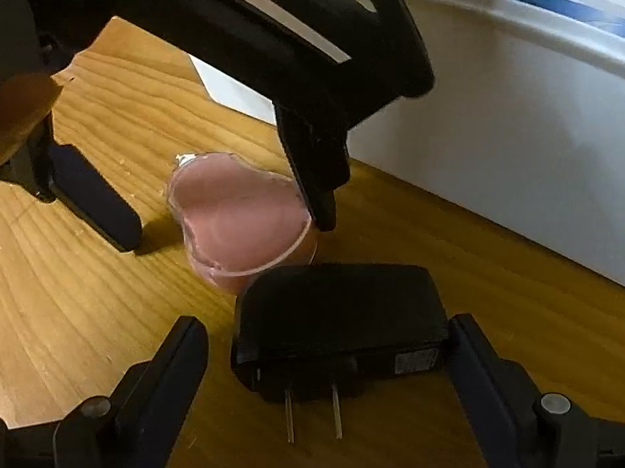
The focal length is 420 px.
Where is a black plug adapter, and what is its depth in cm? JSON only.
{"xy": [341, 323], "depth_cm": 10.5}
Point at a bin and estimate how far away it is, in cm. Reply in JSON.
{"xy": [590, 176], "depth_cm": 9.8}
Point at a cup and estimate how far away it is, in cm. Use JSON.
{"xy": [240, 223], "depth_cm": 13.8}
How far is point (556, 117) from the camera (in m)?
0.093
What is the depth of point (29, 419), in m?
0.110
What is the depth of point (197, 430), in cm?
10.9
